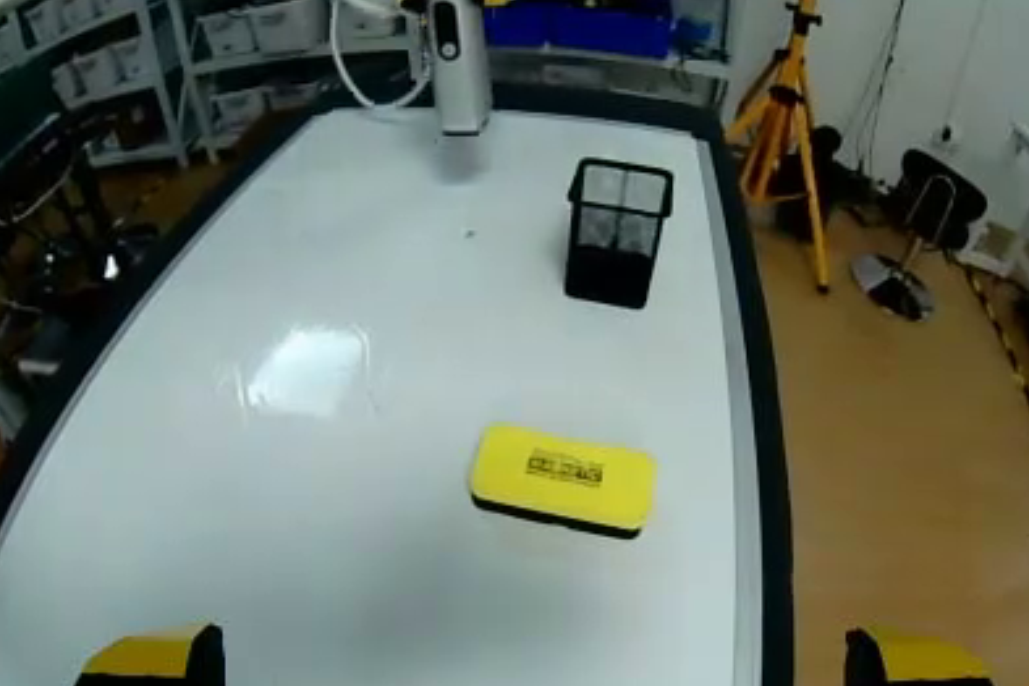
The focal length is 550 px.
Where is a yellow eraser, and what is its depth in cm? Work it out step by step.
Position in the image: (530, 475)
Endpoints: (476, 462), (650, 499)
Span in pixels = √((650 − 476)² + (499 − 462)²) = 178 px
Actual span ≈ 10.8 cm
Depth = focal length × actual span ÷ span in pixels = 550 × 10.8 ÷ 178 = 33.4 cm
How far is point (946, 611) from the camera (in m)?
1.013
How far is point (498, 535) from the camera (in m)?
0.332
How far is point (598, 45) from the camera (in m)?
1.646
